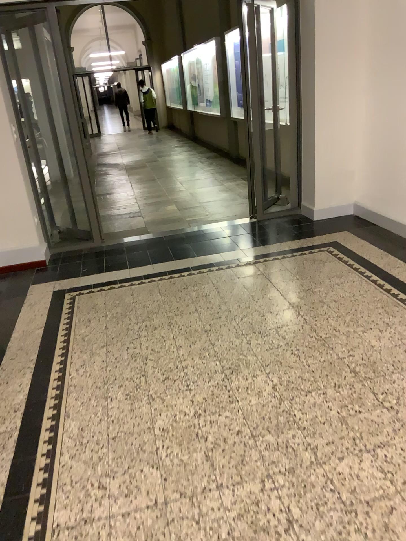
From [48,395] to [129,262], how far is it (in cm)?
189

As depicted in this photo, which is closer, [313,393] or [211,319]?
[313,393]

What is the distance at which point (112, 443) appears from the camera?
6.32 feet

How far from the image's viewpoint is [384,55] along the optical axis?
3.71 meters

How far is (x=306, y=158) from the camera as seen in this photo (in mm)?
4453

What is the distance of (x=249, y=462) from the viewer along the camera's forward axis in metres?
1.75

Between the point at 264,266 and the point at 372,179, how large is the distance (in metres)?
1.50

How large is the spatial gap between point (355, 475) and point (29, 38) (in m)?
4.32

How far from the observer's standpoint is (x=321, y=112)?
4281 millimetres

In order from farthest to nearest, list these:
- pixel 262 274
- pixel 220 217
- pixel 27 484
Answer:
pixel 220 217 > pixel 262 274 > pixel 27 484

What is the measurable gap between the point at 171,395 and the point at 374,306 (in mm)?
1440

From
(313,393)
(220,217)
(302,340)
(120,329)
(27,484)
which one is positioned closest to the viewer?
(27,484)

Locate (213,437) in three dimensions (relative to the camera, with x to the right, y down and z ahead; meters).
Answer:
(0.05, 0.73, 1.89)

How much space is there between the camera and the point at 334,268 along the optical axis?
3439mm

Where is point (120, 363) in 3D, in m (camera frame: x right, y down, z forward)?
(-0.45, 0.55, 2.51)

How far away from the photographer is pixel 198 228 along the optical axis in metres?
4.72

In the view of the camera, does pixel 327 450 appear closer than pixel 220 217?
Yes

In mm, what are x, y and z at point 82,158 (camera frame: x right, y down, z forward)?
(-1115, -989, 4188)

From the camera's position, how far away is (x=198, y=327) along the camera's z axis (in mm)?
2807

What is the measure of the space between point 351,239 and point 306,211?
791 mm

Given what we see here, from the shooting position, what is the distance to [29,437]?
2012 millimetres

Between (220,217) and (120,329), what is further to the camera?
(220,217)

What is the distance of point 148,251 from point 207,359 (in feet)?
6.42
